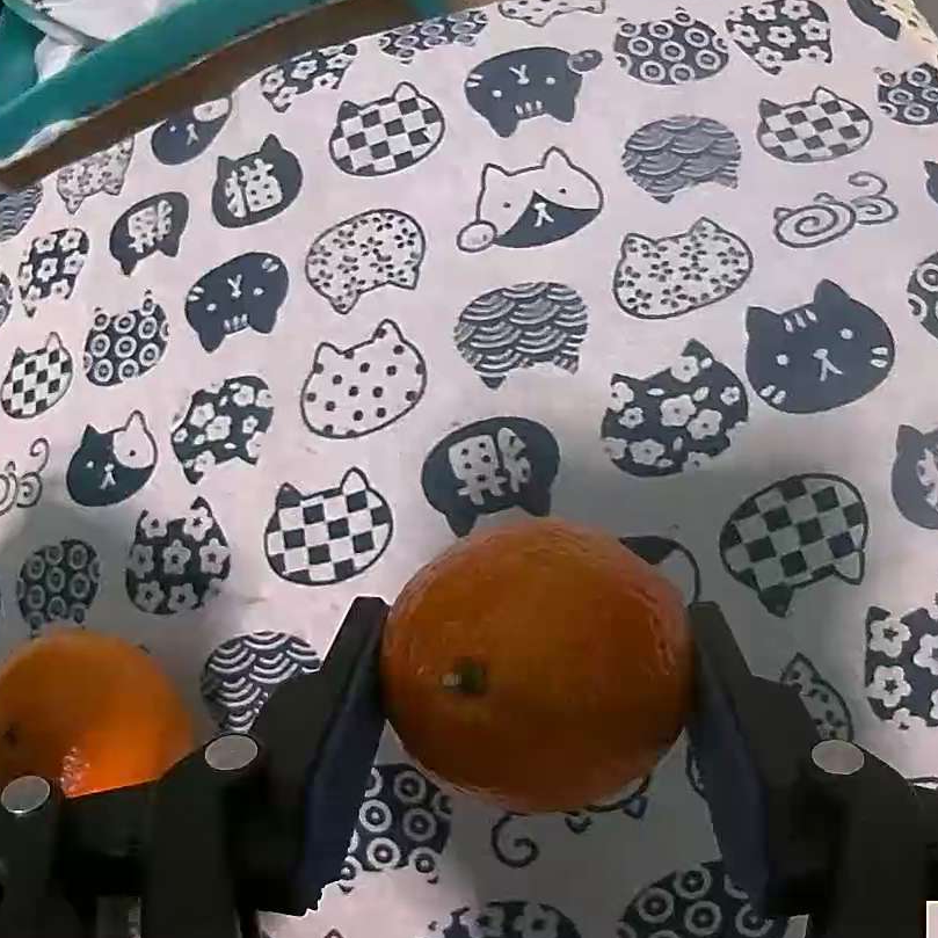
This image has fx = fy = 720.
breadth of the small orange located at (x=536, y=652): 4 centimetres
